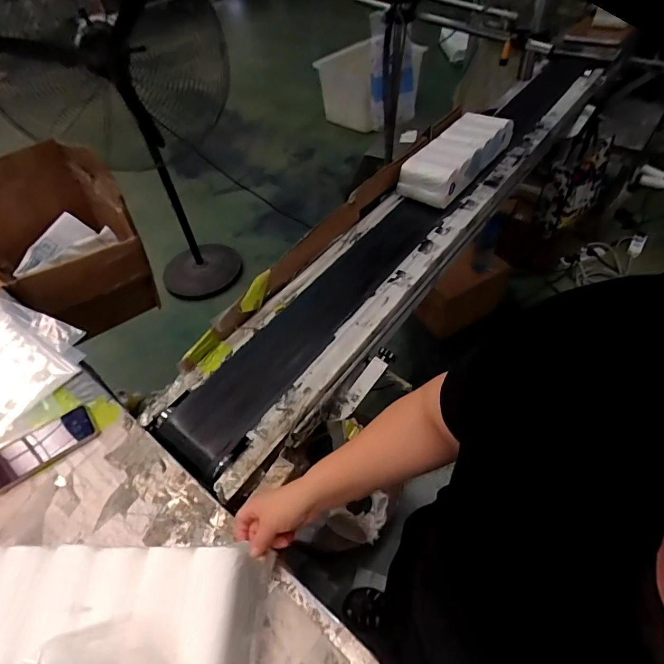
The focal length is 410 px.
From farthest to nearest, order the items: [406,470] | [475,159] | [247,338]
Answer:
[475,159] > [247,338] > [406,470]

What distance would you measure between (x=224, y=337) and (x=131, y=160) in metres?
1.225

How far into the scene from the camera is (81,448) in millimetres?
702

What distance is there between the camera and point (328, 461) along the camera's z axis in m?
0.517

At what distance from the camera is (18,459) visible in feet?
2.277

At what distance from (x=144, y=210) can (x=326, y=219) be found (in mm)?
1326

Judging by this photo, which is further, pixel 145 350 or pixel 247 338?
pixel 145 350

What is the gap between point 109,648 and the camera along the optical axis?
1.365 ft

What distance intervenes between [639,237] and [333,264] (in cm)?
190.8

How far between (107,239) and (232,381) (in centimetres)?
69.2

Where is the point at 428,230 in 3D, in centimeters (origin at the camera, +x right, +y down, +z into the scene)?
(24.1, -25.4, 103.8)

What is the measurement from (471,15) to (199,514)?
4.965ft

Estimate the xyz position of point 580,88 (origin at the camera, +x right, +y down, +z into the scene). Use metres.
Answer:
(0.971, -0.951, 1.623)

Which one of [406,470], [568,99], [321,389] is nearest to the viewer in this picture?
[406,470]

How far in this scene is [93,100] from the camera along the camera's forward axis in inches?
55.84

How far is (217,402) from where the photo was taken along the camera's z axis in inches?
30.01

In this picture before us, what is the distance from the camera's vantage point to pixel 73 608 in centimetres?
47.7

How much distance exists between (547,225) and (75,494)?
1776 millimetres

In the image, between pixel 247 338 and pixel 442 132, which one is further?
pixel 442 132

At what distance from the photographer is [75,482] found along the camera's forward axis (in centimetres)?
65.7

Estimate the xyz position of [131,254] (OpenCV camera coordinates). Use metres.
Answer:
(-0.571, -0.221, 1.181)

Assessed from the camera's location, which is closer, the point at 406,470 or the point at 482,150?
the point at 406,470

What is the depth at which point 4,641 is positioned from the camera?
0.464m
